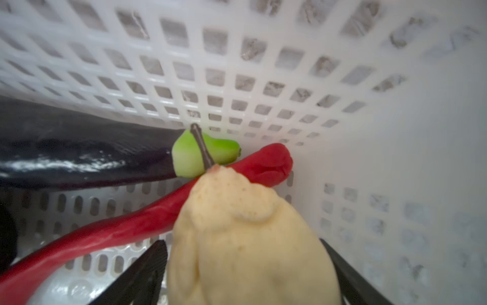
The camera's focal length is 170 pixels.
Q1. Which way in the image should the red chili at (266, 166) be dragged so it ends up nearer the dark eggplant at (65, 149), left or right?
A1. left

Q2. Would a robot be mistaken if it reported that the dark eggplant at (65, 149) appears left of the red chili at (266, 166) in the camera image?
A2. no

